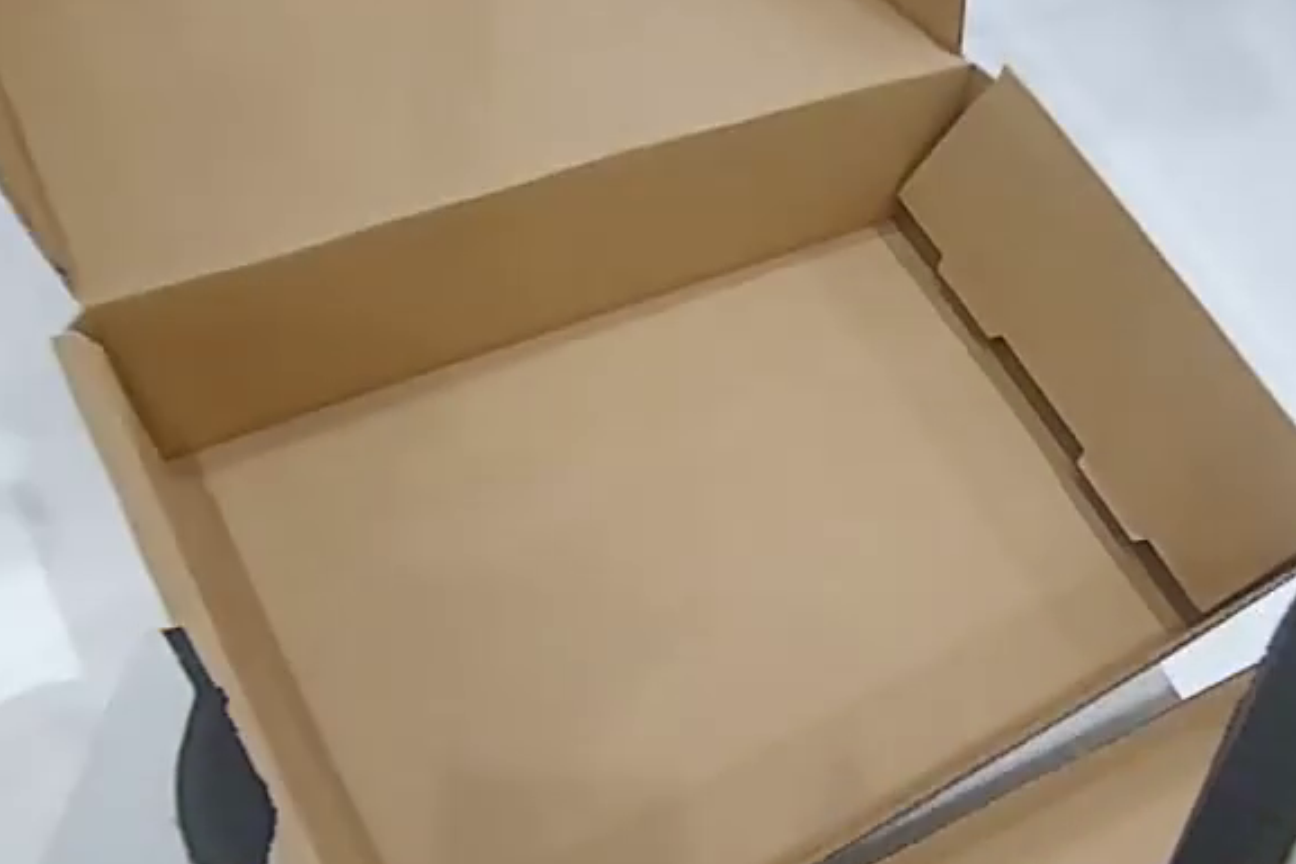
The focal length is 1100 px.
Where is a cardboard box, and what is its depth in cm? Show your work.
Position in the image: (637, 417)
Edges: (102, 449), (963, 64)
Span in pixels = √((963 - 102)² + (449 - 64)²) = 943 px
Actual span ≈ 29.9 cm
Distance = focal length × actual span / span in pixels = 1100 × 29.9 / 943 = 34.9 cm
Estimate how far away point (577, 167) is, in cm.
33.1
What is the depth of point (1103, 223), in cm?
37.1
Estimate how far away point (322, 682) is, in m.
0.312
